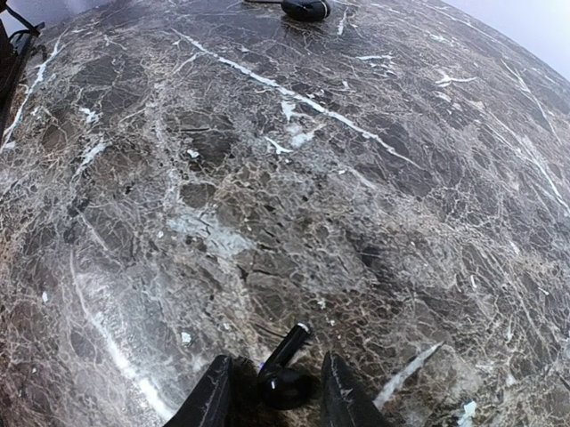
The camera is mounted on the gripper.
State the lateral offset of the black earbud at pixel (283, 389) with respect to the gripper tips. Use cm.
right by 0.2cm
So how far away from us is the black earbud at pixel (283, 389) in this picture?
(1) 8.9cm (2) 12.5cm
1
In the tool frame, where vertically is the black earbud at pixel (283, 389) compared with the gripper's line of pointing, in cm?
down by 0.3cm
